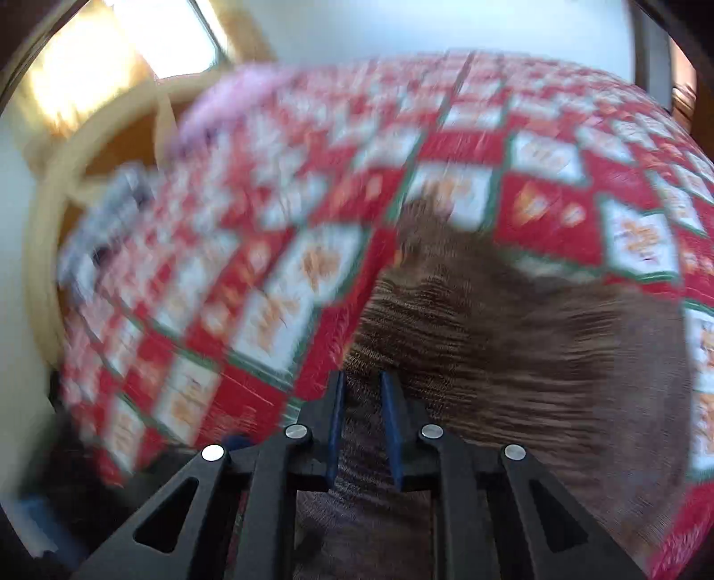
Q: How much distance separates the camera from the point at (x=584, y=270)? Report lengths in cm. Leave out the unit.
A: 14.1
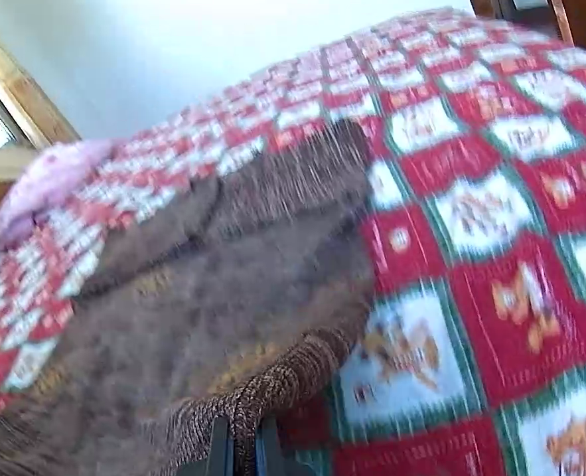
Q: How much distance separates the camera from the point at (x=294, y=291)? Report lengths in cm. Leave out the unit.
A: 31.2
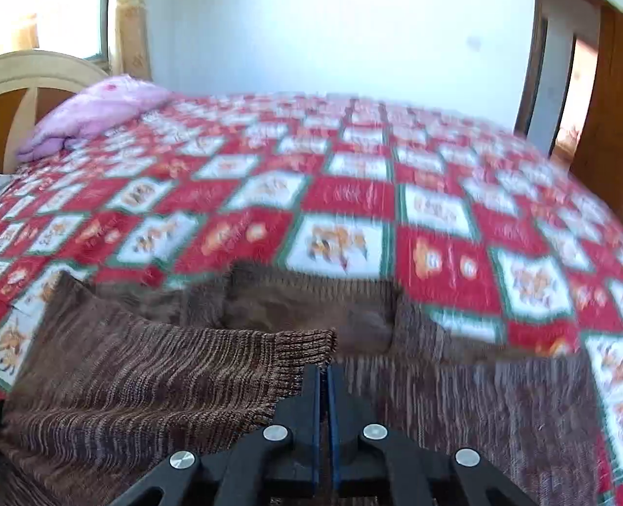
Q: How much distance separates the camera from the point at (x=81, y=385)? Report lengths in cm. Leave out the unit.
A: 13.1
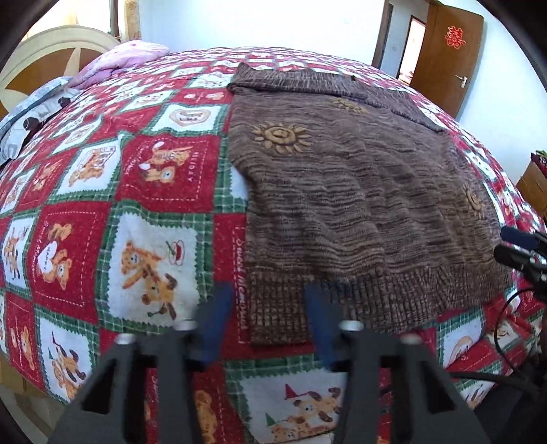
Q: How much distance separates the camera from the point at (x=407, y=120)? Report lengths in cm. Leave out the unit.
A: 27.1
